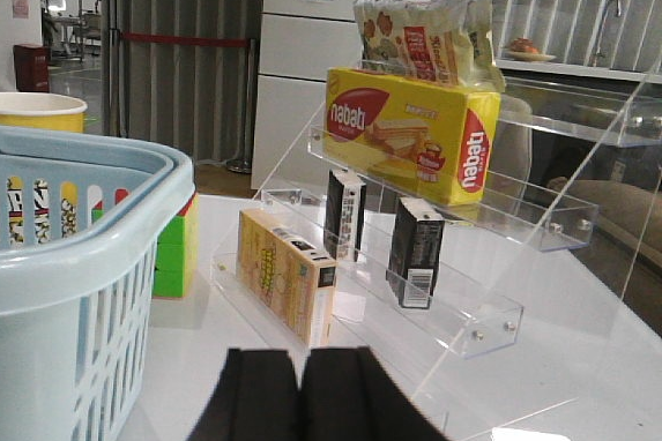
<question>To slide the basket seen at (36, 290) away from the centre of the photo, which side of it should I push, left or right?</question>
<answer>Right</answer>
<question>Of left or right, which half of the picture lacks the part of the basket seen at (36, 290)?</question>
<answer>Right</answer>
